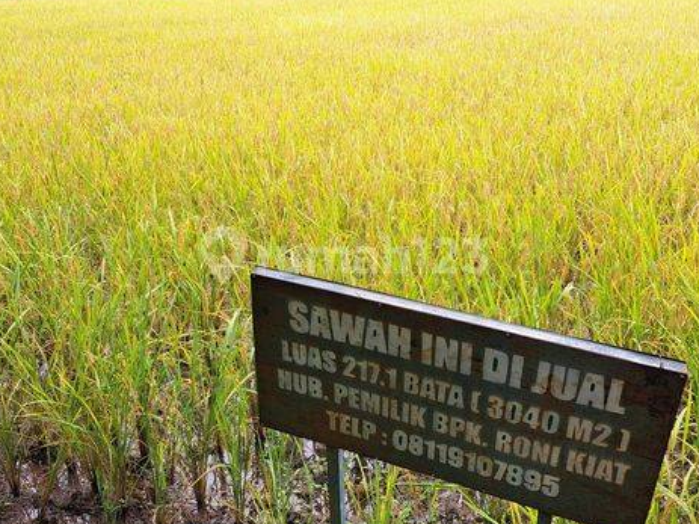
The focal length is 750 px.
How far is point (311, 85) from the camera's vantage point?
4.37 metres

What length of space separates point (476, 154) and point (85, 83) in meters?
2.97

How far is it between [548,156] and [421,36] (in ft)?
14.2

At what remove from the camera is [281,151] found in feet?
9.66

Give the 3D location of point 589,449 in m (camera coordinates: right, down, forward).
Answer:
(0.24, 0.19, 0.76)

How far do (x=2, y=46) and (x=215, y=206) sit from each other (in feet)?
17.7

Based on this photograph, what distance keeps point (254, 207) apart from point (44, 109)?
6.75 feet

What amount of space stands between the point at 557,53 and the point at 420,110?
6.86 feet

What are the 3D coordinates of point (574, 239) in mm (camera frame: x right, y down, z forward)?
(634, -64, 2127)

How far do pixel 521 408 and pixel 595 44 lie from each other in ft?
17.7

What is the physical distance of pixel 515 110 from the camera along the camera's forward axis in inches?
136

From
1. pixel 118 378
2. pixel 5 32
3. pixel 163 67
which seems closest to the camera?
pixel 118 378

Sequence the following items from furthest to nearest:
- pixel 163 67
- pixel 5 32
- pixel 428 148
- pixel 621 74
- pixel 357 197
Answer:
pixel 5 32 > pixel 163 67 > pixel 621 74 > pixel 428 148 > pixel 357 197

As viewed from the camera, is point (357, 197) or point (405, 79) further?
point (405, 79)

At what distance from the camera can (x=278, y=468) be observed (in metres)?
1.31

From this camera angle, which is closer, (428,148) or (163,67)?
(428,148)

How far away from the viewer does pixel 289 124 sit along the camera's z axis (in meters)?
3.38

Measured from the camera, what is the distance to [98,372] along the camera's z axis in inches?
57.6

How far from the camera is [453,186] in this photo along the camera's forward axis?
246 cm

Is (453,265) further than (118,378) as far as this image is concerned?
Yes

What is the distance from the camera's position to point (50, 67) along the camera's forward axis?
5.35 m

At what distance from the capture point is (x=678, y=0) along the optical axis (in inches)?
375

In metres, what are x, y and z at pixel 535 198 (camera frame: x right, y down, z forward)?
(0.55, -0.19, 2.23)
